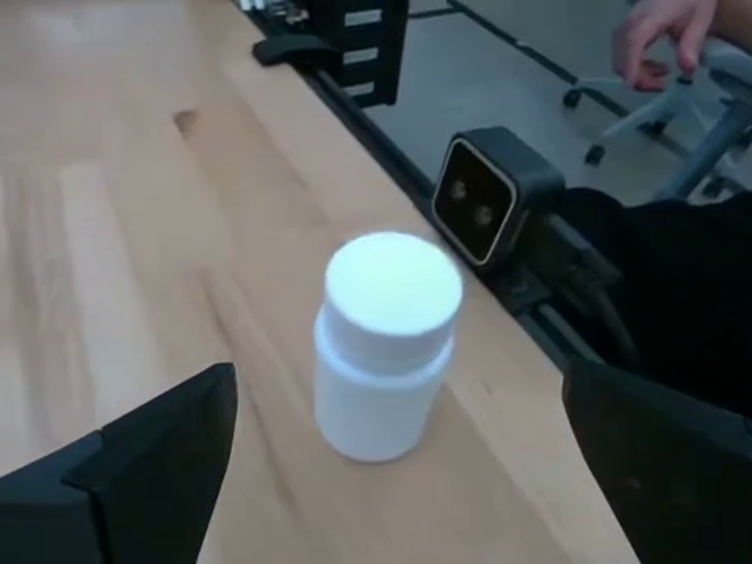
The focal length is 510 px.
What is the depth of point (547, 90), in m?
2.002
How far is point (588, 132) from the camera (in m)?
1.804
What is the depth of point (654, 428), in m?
0.079
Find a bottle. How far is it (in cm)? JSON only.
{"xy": [386, 318], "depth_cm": 12.3}
